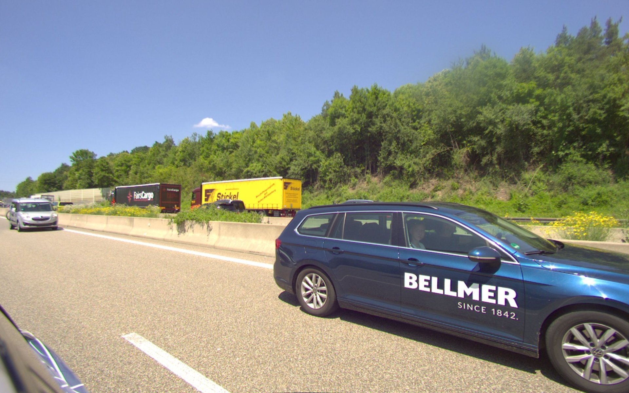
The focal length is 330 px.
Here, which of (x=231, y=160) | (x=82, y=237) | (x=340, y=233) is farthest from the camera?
(x=231, y=160)

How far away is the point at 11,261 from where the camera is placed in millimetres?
8478

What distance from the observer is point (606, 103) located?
2599 centimetres

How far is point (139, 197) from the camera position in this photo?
40803 mm

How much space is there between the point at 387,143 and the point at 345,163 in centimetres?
745

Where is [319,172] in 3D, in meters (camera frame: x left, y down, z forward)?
(-1.35, -2.99, 44.42)

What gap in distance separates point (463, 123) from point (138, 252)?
113 feet

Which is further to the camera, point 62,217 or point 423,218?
point 62,217

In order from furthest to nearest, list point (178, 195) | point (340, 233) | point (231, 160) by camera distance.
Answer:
point (231, 160), point (178, 195), point (340, 233)

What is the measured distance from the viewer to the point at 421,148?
125 ft

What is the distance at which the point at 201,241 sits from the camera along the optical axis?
1102 centimetres

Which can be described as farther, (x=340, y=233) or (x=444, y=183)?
(x=444, y=183)

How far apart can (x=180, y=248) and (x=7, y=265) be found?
13.8ft

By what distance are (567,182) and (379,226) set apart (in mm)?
29838

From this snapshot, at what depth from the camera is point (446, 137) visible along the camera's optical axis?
36.2 m

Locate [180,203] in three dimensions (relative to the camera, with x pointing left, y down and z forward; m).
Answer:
(14.94, 0.94, 37.91)

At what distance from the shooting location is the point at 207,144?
7921 centimetres

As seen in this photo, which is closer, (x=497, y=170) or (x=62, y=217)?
(x=62, y=217)

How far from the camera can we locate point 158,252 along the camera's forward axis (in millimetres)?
10086

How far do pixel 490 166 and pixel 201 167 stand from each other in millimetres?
53496

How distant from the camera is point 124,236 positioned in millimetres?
14973

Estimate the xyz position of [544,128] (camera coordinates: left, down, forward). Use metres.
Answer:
(-21.99, -6.04, 30.59)

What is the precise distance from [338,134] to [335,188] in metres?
6.87
